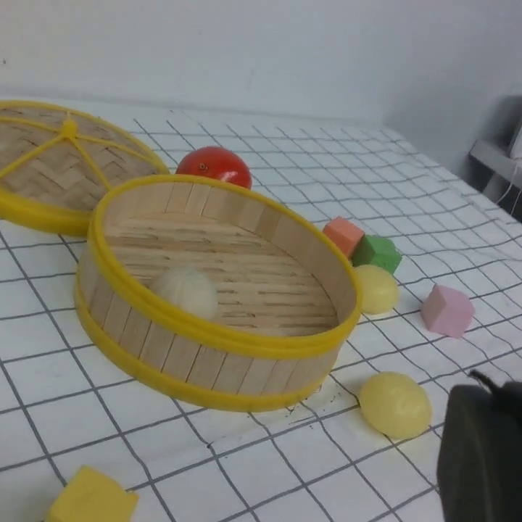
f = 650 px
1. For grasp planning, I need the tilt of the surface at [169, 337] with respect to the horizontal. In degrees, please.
89°
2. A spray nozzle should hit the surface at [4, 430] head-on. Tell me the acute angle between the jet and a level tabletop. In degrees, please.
90°
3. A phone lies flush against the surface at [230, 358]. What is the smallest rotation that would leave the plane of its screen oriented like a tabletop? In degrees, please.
90°
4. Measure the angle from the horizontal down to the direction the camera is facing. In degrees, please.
31°
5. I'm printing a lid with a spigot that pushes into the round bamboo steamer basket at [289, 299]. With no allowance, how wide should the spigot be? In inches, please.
7.6 in
